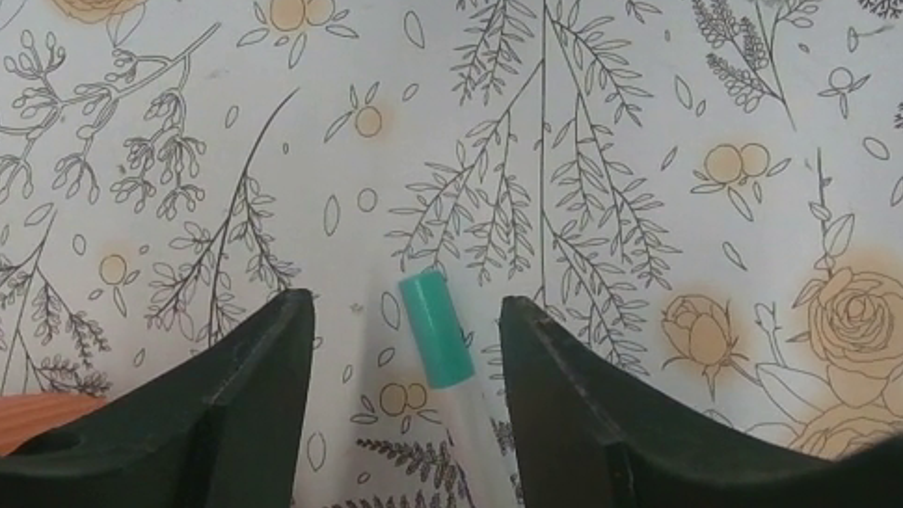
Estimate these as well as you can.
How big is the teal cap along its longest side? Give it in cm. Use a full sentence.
Taking its longest dimension, the teal cap measures about 3.1 cm.

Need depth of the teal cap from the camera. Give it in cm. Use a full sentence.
The camera is separated from the teal cap by 19.5 cm.

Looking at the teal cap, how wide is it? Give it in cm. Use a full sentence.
From the image, the width of the teal cap is estimated at 1.3 cm.

